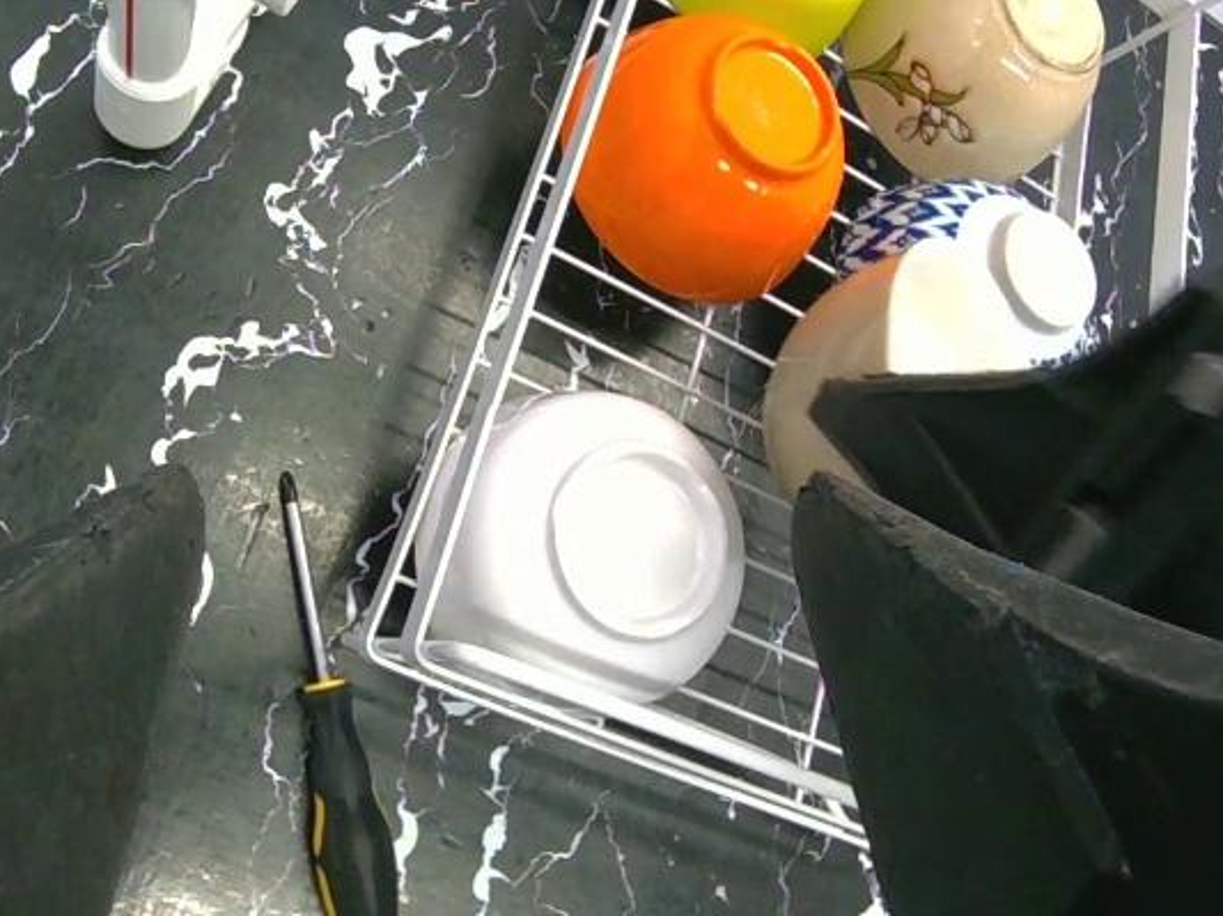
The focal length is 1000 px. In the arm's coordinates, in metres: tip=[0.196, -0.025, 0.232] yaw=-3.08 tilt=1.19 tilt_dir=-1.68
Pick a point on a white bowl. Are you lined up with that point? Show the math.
White bowl: at (590, 584)
Where the gripper would land, going straight down: (263, 587)
Gap right in the picture ≈ 0.078 m
Gap up in the picture ≈ -0.003 m
Picture right, in the arm's axes = (cos(yaw), sin(yaw)) = (cos(-3.08), sin(-3.08)) = (-0.998, -0.062)
Picture up, in the arm's axes = (-sin(yaw), cos(yaw)) = (0.062, -0.998)
Move = gap right × picture right + gap up × picture up = 0.078 × (-0.998, -0.062) + (-0.003) × (0.062, -0.998) = (-0.078, -0.002) m
Goal = tip + move = (0.196, -0.025) + (-0.078, -0.002) = (0.118, -0.027) m
Distance to move = √((-0.078)² + (-0.002)²) = 0.078 m
Lined up (within 0.02 m)? 0.078 ≥ 0.02, so no
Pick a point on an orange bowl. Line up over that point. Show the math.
Orange bowl: at (712, 168)
Where the gripper would land, going straight down: (263, 587)
Gap right in the picture ≈ 0.130 m
Gap up in the picture ≈ 0.140 m
Picture right, in the arm's axes = (cos(yaw), sin(yaw)) = (cos(-3.08), sin(-3.08)) = (-0.998, -0.062)
Picture up, in the arm's axes = (-sin(yaw), cos(yaw)) = (0.062, -0.998)
Move = gap right × picture right + gap up × picture up = 0.130 × (-0.998, -0.062) + 0.140 × (0.062, -0.998) = (-0.121, -0.148) m
Goal = tip + move = (0.196, -0.025) + (-0.121, -0.148) = (0.075, -0.173) m
Distance to move = √((-0.121)² + (-0.148)²) = 0.191 m
Lined up before the move (within 0.02 m)? 0.191 ≥ 0.02, so no
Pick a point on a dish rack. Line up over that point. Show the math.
Dish rack: at (579, 329)
Where the gripper would land, going straight down: (263, 587)
Gap right in the picture ≈ 0.122 m
Gap up in the picture ≈ 0.109 m
Picture right, in the arm's axes = (cos(yaw), sin(yaw)) = (cos(-3.08), sin(-3.08)) = (-0.998, -0.062)
Picture up, in the arm's axes = (-sin(yaw), cos(yaw)) = (0.062, -0.998)
Move = gap right × picture right + gap up × picture up = 0.122 × (-0.998, -0.062) + 0.109 × (0.062, -0.998) = (-0.115, -0.116) m
Goal = tip + move = (0.196, -0.025) + (-0.115, -0.116) = (0.081, -0.141) m
Distance to move = √((-0.115)² + (-0.116)²) = 0.163 m
Lined up before the move (within 0.02 m)? 0.163 ≥ 0.02, so no
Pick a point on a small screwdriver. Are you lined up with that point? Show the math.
Small screwdriver: at (354, 871)
Where the gripper would land, going straight down: (263, 587)
Gap right in the picture ≈ 0.031 m
Gap up in the picture ≈ -0.089 m
Picture right, in the arm's axes = (cos(yaw), sin(yaw)) = (cos(-3.08), sin(-3.08)) = (-0.998, -0.062)
Picture up, in the arm's axes = (-sin(yaw), cos(yaw)) = (0.062, -0.998)
Move = gap right × picture right + gap up × picture up = 0.031 × (-0.998, -0.062) + (-0.089) × (0.062, -0.998) = (-0.036, 0.087) m
Goal = tip + move = (0.196, -0.025) + (-0.036, 0.087) = (0.160, 0.062) m
Distance to move = √((-0.036)² + 0.087²) = 0.094 m
Lined up (within 0.02 m)? 0.094 ≥ 0.02, so no
